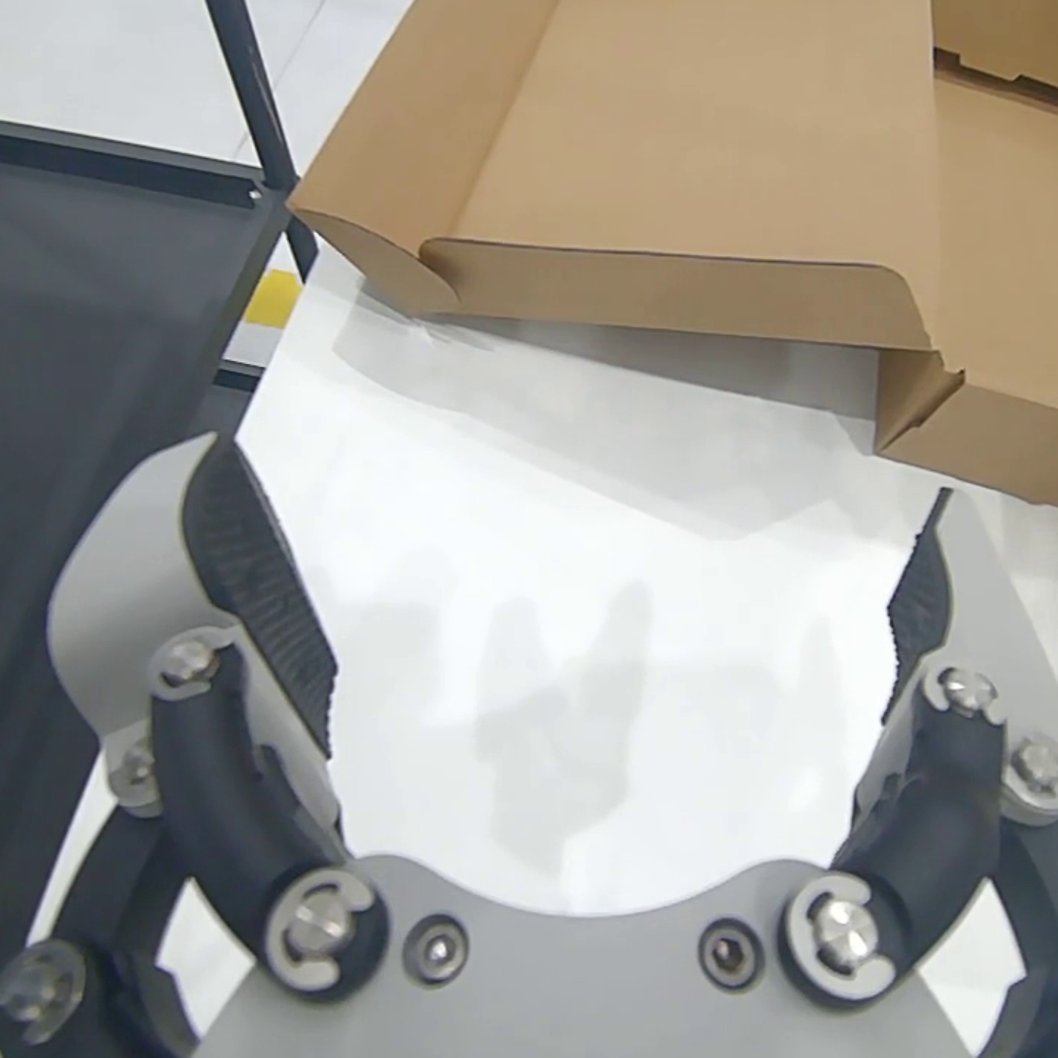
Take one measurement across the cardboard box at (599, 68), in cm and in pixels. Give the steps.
Actual size: about 24.5 cm
Edge pixels: (382, 54), (932, 91)
Size in pixels = sqrt((932 - 382)^2 + (91 - 54)^2) = 551 px
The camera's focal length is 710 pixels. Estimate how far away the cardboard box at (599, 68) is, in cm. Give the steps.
Distance = focal length * actual size / size in pixels = 710 * 24.5 / 551 = 31.6 cm
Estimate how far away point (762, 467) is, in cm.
29.8
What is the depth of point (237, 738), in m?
0.081
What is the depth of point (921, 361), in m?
0.268
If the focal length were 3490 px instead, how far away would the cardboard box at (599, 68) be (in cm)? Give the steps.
Distance = focal length * actual size / size in pixels = 3490 * 24.5 / 551 = 155.2 cm
